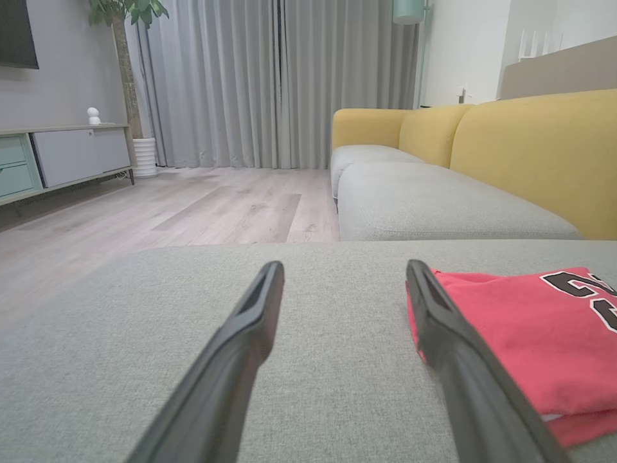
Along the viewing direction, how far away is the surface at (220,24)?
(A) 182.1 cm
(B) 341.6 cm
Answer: (B) 341.6 cm
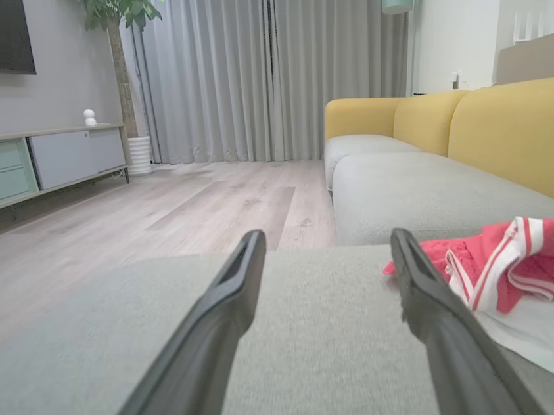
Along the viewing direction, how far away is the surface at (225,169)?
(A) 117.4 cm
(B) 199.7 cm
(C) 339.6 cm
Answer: (C) 339.6 cm
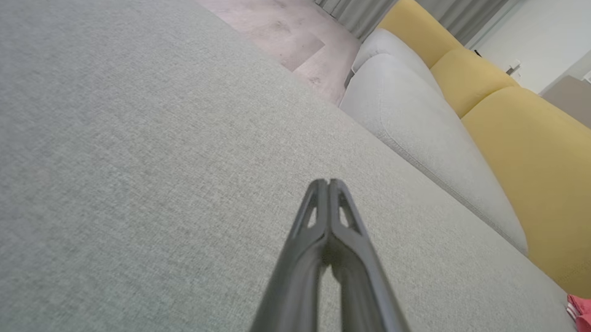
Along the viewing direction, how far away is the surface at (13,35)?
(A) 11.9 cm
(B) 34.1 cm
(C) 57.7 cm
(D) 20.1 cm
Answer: (D) 20.1 cm
